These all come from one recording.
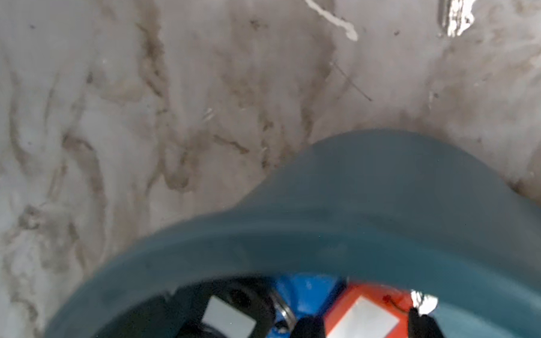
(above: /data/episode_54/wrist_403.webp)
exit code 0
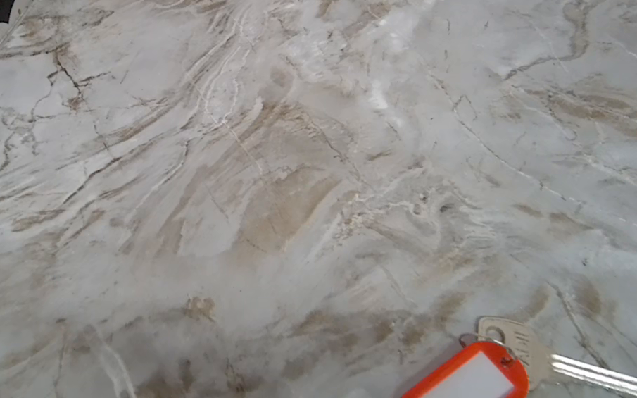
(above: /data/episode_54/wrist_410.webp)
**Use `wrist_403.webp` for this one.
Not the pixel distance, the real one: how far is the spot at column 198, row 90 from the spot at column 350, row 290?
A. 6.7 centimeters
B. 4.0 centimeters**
A

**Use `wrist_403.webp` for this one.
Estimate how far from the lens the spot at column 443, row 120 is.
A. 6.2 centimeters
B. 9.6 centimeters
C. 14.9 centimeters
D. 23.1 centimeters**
B

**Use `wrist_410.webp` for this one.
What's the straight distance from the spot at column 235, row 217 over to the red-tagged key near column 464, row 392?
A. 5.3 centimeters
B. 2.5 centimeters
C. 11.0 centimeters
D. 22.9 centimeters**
C

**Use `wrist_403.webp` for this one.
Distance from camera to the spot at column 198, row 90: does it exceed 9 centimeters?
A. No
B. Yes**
B

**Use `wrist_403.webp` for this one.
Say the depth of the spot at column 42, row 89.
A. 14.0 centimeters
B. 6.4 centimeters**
A

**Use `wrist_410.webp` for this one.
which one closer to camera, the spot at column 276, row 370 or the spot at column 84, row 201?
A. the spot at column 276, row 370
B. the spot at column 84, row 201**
A

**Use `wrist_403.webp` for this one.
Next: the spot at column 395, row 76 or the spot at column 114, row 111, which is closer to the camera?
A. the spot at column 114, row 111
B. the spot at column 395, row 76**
B

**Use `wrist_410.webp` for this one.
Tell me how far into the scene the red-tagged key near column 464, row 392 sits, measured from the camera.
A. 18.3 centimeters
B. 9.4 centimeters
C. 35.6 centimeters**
A

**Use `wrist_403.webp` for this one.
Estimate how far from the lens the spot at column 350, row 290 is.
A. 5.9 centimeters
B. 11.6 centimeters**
B

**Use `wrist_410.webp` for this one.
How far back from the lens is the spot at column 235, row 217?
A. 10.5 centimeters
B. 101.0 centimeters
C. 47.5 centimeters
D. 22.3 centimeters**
D

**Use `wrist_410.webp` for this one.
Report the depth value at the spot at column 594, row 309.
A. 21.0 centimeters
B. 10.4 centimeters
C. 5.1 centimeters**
A

